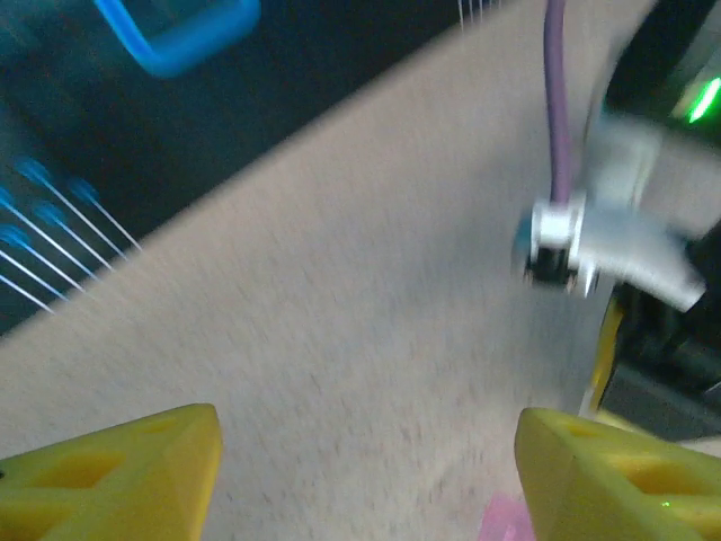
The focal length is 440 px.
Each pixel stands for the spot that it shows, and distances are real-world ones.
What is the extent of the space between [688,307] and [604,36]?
18.09 inches

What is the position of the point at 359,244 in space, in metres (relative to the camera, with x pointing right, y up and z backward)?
(-0.001, 0.024, -0.410)

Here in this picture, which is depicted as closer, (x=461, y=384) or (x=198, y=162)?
(x=461, y=384)

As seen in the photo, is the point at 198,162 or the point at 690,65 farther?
the point at 198,162

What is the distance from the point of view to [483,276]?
1.176 ft

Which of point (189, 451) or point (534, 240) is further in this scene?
point (534, 240)

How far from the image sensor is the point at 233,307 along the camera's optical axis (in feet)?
1.316

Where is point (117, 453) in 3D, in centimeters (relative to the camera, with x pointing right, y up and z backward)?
(-3.9, -3.0, -7.0)

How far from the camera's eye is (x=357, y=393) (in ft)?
1.067

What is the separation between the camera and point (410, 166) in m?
0.456

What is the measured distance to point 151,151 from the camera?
1.441 ft

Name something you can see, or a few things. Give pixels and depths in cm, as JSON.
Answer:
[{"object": "organizer", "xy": [507, 522], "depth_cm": 25.7}]

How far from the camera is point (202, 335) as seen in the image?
15.36 inches

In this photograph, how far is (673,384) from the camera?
0.198 metres

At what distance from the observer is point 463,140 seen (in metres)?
0.460

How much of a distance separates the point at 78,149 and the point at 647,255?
1.477 ft

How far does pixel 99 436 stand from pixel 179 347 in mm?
336

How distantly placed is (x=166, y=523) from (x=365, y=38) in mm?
545
